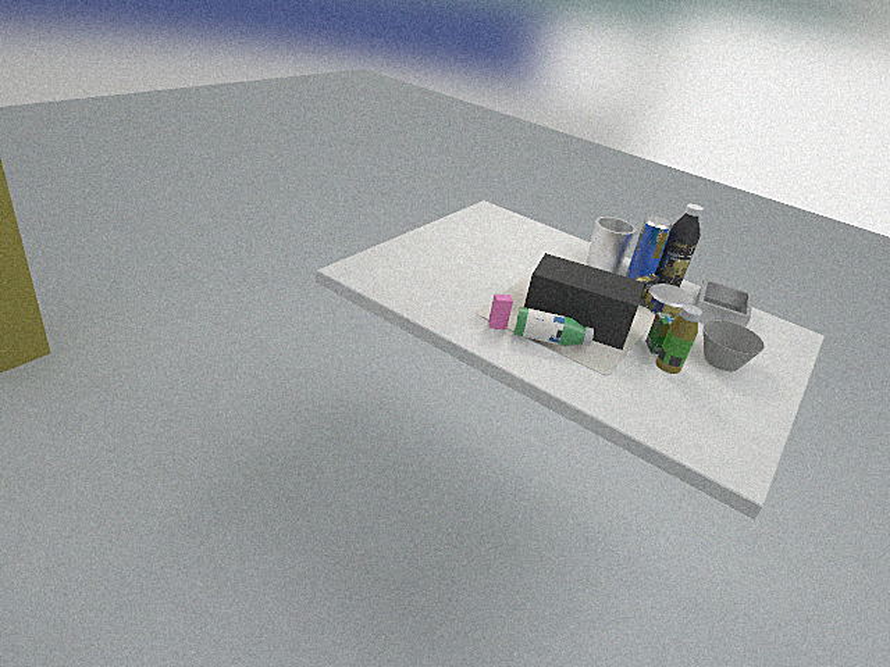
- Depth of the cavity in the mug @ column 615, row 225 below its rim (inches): 3.6
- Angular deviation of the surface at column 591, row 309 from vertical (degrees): 0
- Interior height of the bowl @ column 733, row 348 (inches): 1.9
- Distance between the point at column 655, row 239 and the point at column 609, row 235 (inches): 3.5
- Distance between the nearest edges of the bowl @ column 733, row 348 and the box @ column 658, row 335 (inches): 2.2
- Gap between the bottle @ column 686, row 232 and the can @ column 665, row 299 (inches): 1.9
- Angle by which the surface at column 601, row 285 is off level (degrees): 0
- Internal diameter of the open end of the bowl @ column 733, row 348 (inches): 3.9
